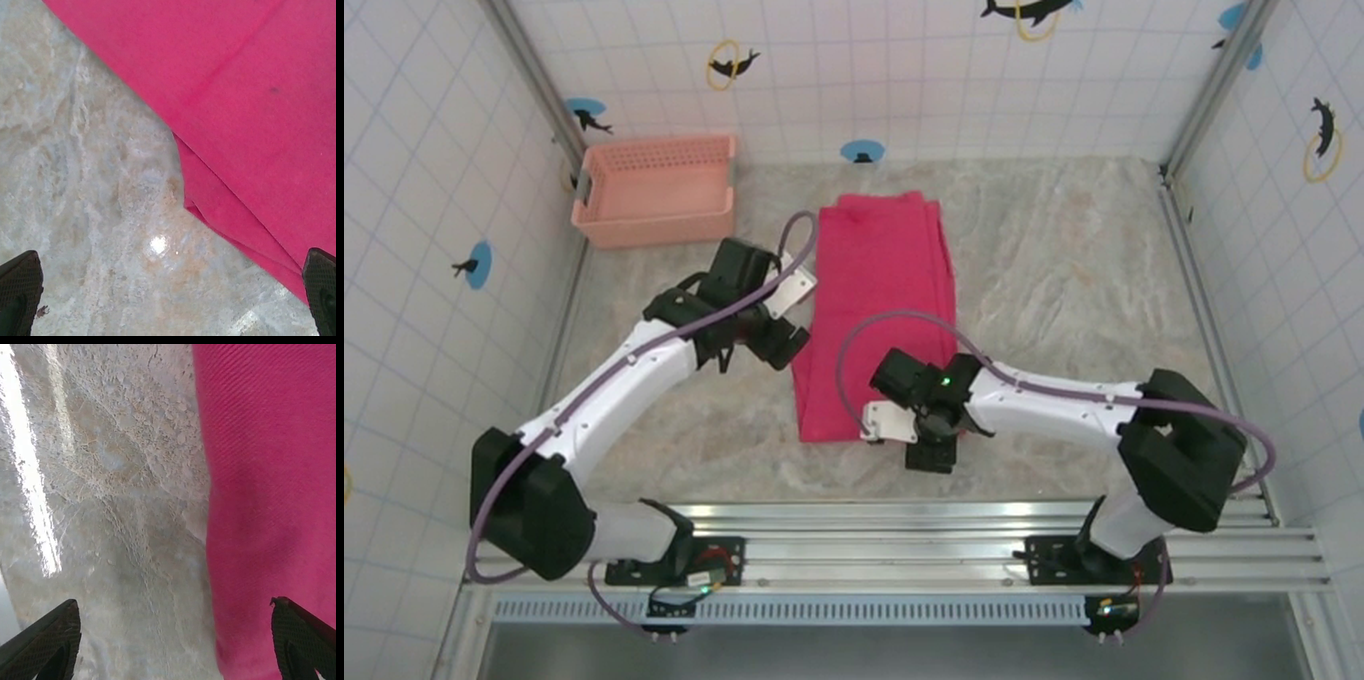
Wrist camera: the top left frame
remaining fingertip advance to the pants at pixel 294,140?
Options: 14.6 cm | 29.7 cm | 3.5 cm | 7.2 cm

14.6 cm

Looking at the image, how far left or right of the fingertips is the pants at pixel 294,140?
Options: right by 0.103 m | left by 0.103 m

right by 0.103 m

